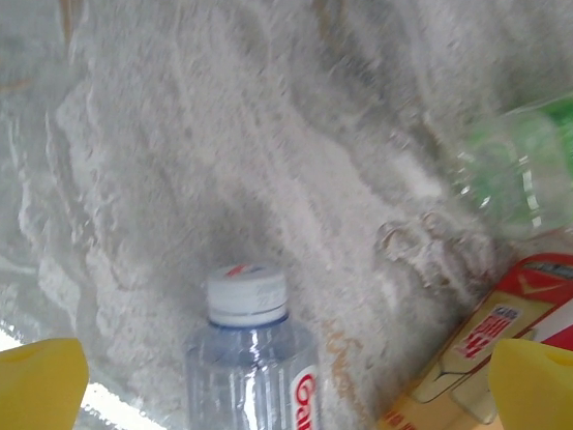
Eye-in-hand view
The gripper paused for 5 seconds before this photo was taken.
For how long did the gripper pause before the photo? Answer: It paused for 5 seconds.
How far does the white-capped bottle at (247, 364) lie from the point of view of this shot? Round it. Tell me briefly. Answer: The camera is 15 centimetres from the white-capped bottle at (247, 364).
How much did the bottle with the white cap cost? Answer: The photo can't show what the bottle cost, so I can't tell.
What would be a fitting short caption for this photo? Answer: Bottles and a carton on a marbled surface
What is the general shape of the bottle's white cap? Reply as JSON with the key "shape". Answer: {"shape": "cylinder"}
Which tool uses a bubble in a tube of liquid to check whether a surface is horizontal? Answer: A spirit level uses a bubble to check whether a surface is horizontal.
